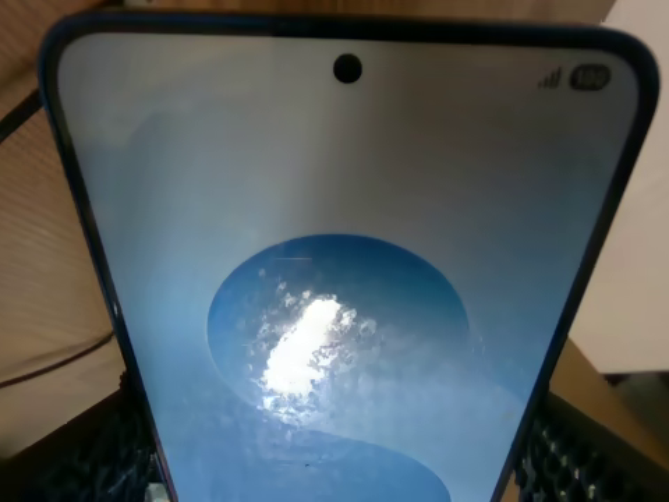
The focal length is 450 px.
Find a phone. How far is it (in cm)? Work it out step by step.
Location: (349, 176)
Endpoints: (92, 254), (591, 268)
Size in the image = √((591 - 92)² + (268 - 254)²) = 499 px
Real size ≈ 7.8 cm
Depth = focal length × real size / size in the image = 450 × 7.8 / 499 = 7.0 cm
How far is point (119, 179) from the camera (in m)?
0.066
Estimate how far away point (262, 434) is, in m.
0.089
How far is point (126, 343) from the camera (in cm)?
8.0
